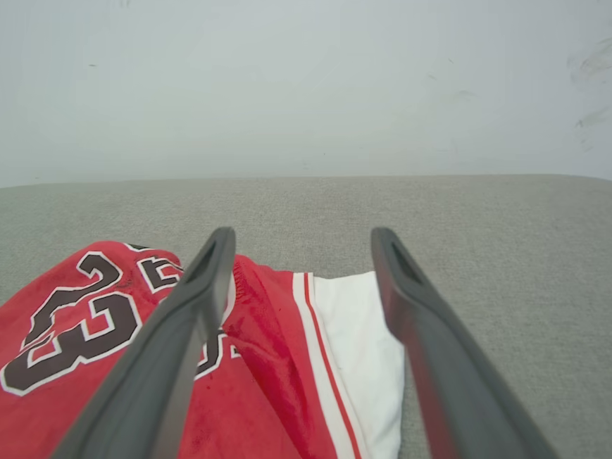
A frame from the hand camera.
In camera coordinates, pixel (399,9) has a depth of 49.0 cm.
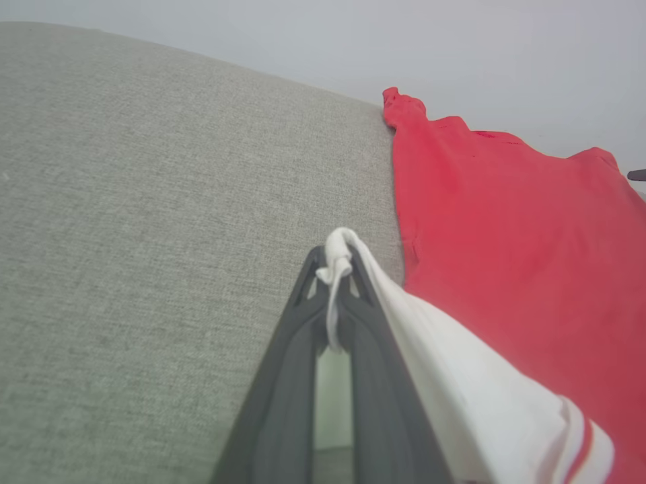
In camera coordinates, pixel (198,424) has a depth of 11.8 cm.
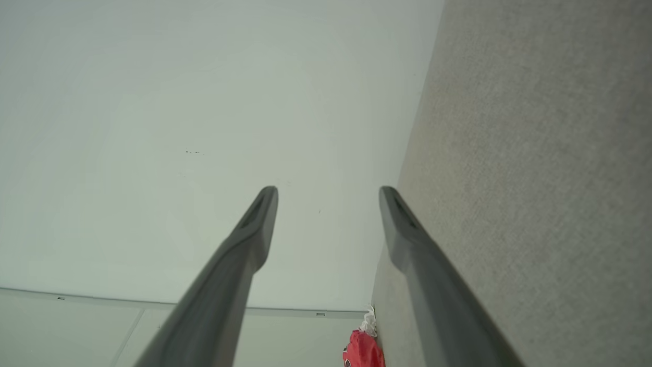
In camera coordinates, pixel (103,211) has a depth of 80.9 cm.
